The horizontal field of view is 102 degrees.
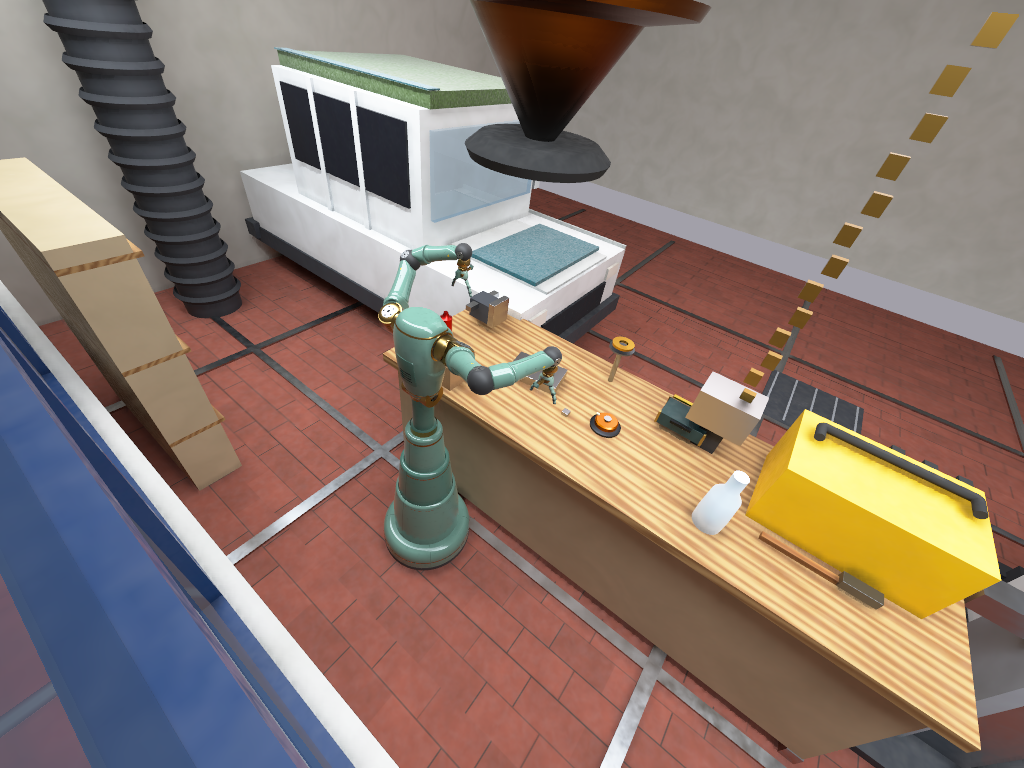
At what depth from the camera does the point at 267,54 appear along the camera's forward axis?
12.271ft

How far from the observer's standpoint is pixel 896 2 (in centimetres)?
504.6

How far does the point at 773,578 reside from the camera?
152.8 centimetres

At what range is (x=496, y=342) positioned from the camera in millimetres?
2422

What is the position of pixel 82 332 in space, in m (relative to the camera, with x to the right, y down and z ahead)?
(-2.192, -0.263, 2.124)

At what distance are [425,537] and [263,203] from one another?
3.58 m

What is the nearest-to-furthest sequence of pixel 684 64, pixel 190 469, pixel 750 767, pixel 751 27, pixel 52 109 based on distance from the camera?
pixel 750 767 < pixel 190 469 < pixel 52 109 < pixel 751 27 < pixel 684 64

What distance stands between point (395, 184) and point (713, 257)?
198.89 inches

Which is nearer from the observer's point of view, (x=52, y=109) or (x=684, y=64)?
(x=52, y=109)

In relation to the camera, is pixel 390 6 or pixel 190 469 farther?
pixel 390 6

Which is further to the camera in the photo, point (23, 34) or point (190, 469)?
point (23, 34)

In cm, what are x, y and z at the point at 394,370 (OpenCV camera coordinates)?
(-98.5, -11.3, 348.7)

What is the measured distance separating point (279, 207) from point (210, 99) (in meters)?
0.99

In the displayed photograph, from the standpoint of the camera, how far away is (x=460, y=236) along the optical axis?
3.27 meters

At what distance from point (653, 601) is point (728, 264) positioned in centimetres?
552.7

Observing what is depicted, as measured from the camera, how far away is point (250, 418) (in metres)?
2.94

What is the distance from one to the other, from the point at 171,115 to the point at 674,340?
4.54 m

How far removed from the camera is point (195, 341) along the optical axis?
3472 mm

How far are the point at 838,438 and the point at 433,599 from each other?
78.64 inches

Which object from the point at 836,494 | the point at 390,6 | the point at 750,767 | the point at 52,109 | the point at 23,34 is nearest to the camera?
the point at 836,494

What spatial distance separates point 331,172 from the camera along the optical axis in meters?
3.20

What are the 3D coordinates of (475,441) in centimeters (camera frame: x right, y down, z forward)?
(-19.1, 30.1, 218.1)

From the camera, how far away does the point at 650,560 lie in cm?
177.9
